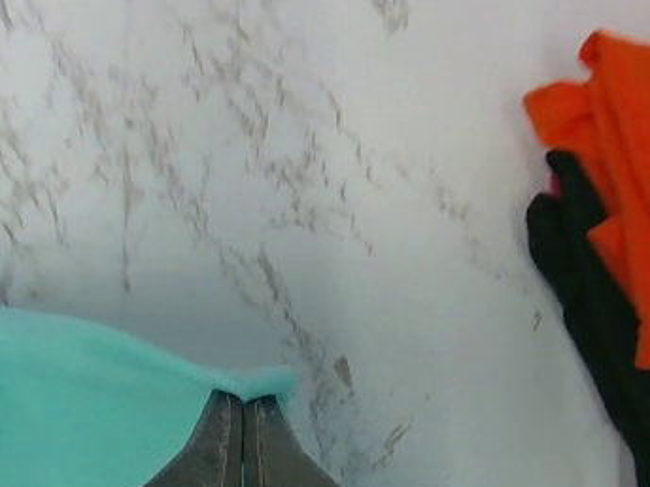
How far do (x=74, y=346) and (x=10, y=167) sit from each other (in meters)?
0.144

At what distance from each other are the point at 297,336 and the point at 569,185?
0.141 meters

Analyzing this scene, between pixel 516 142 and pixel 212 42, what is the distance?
6.83 inches

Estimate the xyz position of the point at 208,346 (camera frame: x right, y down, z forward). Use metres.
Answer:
(-0.059, 0.052, 0.366)

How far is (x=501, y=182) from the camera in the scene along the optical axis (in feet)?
1.235

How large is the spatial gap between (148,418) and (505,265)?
7.18 inches

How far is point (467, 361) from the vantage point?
35.1 centimetres

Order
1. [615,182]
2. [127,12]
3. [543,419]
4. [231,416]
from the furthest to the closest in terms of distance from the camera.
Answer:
1. [127,12]
2. [543,419]
3. [615,182]
4. [231,416]

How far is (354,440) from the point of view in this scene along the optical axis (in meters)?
0.345

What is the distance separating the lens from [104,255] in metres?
0.386

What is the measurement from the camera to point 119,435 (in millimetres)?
313

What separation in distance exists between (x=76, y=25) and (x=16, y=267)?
149mm

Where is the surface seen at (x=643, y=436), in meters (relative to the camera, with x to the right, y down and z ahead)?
(0.130, 0.080, 0.310)

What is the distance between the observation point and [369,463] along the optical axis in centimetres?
34.1

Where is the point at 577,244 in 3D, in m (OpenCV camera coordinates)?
(0.107, 0.001, 0.326)

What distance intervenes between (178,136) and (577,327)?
22.4cm

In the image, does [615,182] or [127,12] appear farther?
[127,12]

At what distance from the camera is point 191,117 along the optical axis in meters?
0.406

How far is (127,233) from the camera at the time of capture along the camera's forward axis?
38.9cm

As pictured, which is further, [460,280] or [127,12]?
[127,12]

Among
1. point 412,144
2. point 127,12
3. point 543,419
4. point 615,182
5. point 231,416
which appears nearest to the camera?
point 231,416

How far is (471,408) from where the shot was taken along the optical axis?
1.129 feet
